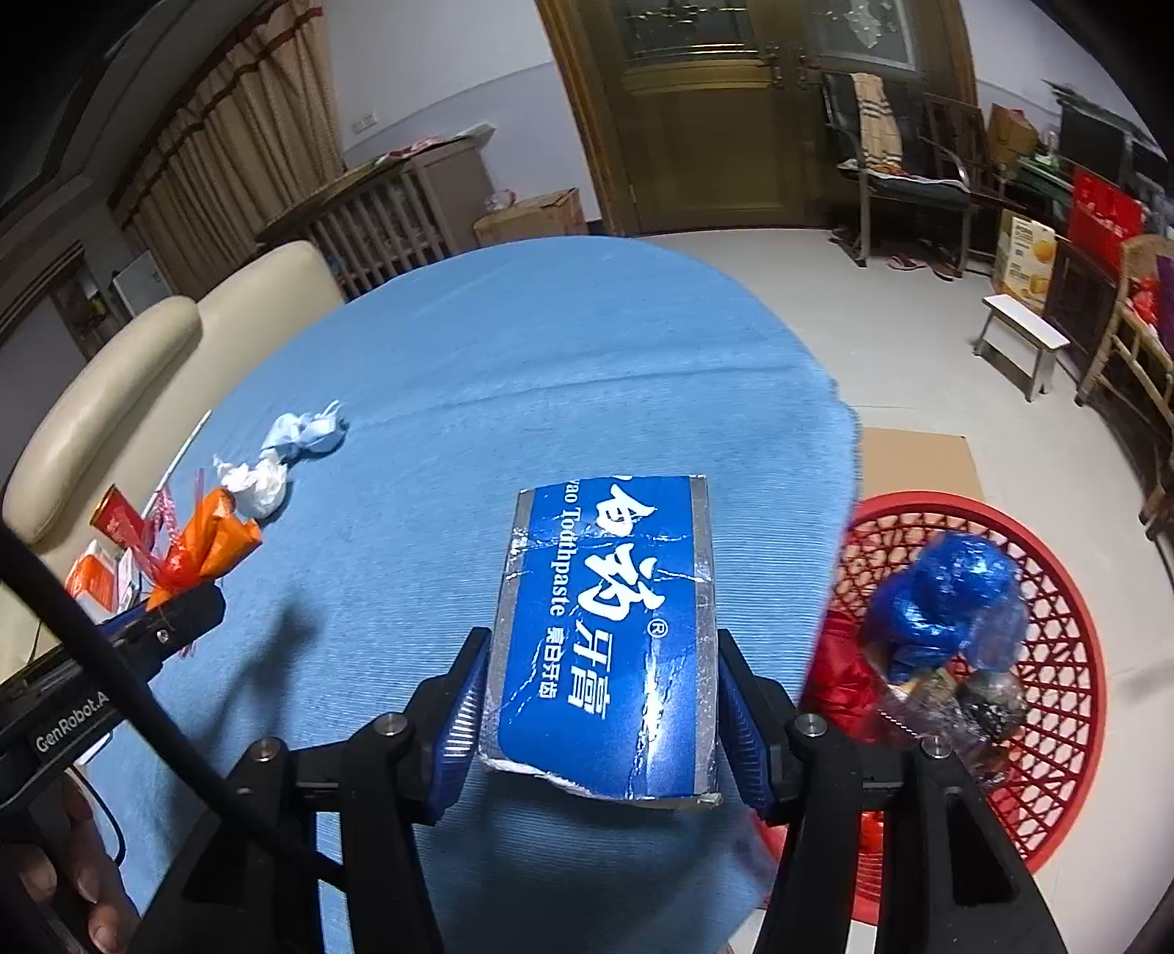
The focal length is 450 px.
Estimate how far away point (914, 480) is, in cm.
35.7
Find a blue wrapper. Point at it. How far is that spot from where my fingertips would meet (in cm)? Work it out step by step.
Where the fingertips would meet: at (597, 641), depth ≈ 12.9 cm
Blue wrapper: at (601, 693), depth ≈ 9.0 cm
Forward = object depth − fingertip depth = 9.0 − 12.9 = -3.9 cm
Right of the fingertips ≈ 0.1 cm
Down from the fingertips ≈ 0.1 cm
Straight-line distance = √(forward² + right² + down²) = √((-3.9)² + 0.1² + 0.1²) = 3.9 cm
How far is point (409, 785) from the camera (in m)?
0.062
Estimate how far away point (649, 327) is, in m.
0.297
